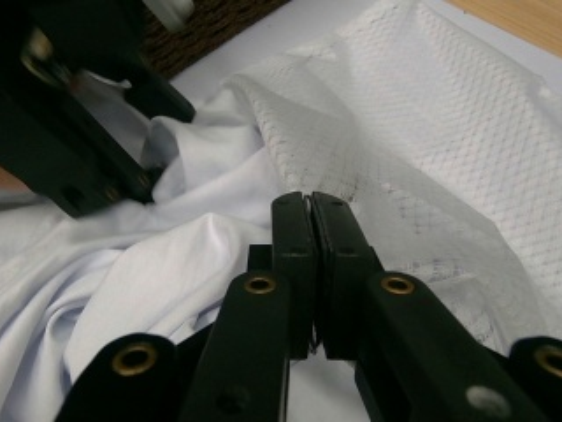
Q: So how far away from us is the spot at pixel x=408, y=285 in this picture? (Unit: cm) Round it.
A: The spot at pixel x=408, y=285 sits about 7 cm away.
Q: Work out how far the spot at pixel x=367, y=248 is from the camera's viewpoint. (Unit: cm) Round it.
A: The spot at pixel x=367, y=248 sits about 8 cm away.
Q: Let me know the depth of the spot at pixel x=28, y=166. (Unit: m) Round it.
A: About 0.15 m from the camera.
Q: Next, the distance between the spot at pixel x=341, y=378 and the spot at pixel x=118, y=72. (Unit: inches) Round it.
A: Around 8 in, point to point.
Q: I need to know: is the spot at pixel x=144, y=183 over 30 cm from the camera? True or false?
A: false
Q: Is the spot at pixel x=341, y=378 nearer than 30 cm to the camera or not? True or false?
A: true
